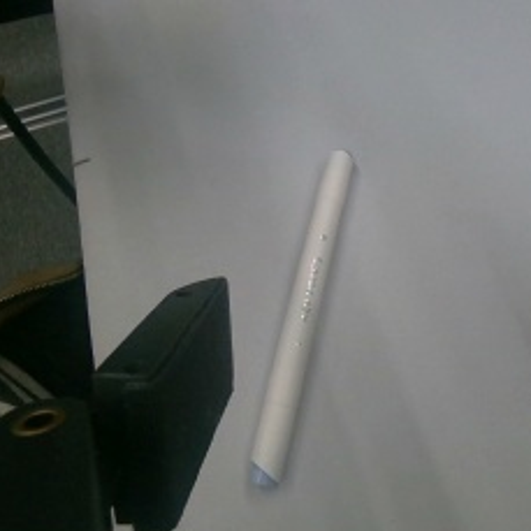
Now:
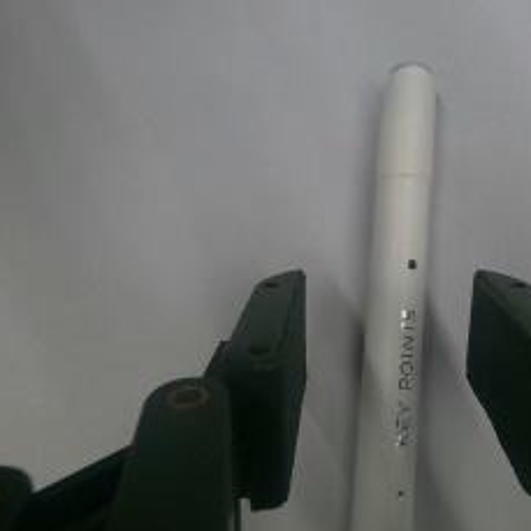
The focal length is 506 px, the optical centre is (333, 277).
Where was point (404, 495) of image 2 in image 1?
[302, 350]
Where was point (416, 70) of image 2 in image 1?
[340, 152]
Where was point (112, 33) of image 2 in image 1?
[198, 133]
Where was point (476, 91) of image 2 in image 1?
[376, 168]
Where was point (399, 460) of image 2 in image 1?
[302, 331]
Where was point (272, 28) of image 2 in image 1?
[277, 135]
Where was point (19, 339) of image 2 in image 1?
[124, 266]
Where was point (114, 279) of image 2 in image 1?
[177, 242]
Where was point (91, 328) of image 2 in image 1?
[160, 263]
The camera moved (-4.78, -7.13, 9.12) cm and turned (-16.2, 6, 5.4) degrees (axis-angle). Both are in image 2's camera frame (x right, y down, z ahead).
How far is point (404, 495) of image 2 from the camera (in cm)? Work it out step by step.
In image 1: (302, 350)
Lens distortion: small
Corrected for the turn = (302, 350) rotated by (16.2, -6, -5.4) degrees = (248, 211)
Shift in y = 211 - 495 = -284 px
Pixels from centre = 211 - 277 = -66 px
Depth = (focal length * move down - pixels from centre * move ahead) / shift = (506 * (-7.13) - (-66) * 9.12) / (-284) = (-3607.78 - (-601.92)) / (-284) = -3005.86 / (-284) = 10.6 cm
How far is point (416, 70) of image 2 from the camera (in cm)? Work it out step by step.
In image 1: (340, 152)
Lens distortion: small
Corrected for the turn = (340, 152) rotated by (16.2, -6, -5.4) degrees = (263, -15)
Shift in x = 263 - 416 = -153 px
Pixels from centre = 263 - 333 = -70 px
Depth = (focal length * move right - pixels from centre * move ahead) / shift = (506 * (-4.78) - (-70) * 9.12) / (-153) = (-2418.68 - (-638.4)) / (-153) = -1780.28 / (-153) = 11.6 cm
